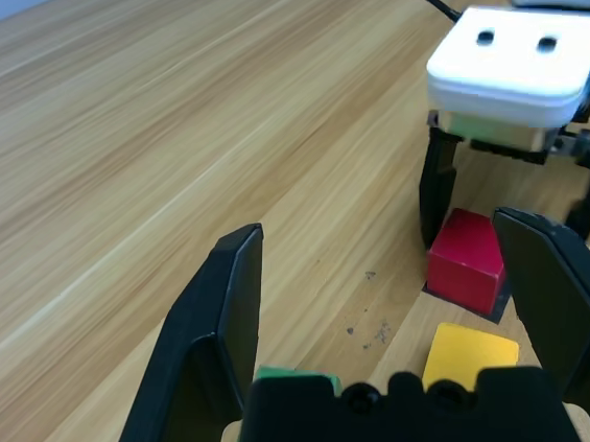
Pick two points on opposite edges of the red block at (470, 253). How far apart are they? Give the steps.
Physical size ≈ 5.6 cm
Edges: (452, 301), (485, 217)
Size in pixels = √((485 - 452)² + (301 - 217)²) = 90 px
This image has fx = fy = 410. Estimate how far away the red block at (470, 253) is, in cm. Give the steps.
Depth = focal length · physical size / size in pixels = 410 · 5.6 / 90 = 25.5 cm
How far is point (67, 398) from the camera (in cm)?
23.9
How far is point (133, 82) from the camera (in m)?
0.524
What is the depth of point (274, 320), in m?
0.263
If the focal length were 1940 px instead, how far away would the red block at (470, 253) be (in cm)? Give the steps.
Depth = focal length · physical size / size in pixels = 1940 · 5.6 / 90 = 120.7 cm
